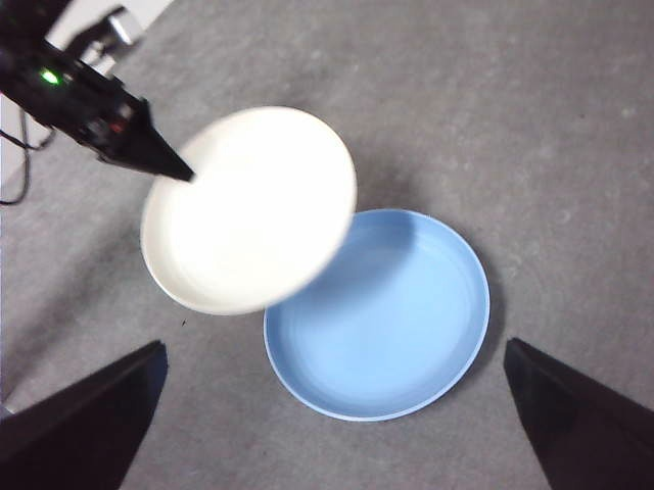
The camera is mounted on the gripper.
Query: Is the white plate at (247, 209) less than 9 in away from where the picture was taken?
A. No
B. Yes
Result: A
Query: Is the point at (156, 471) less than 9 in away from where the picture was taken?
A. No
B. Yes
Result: A
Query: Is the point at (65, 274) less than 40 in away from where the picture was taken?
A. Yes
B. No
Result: A
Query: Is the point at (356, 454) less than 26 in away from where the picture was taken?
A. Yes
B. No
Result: A
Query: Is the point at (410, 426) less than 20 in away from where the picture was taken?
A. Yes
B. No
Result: A
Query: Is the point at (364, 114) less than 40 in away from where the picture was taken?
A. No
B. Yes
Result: B
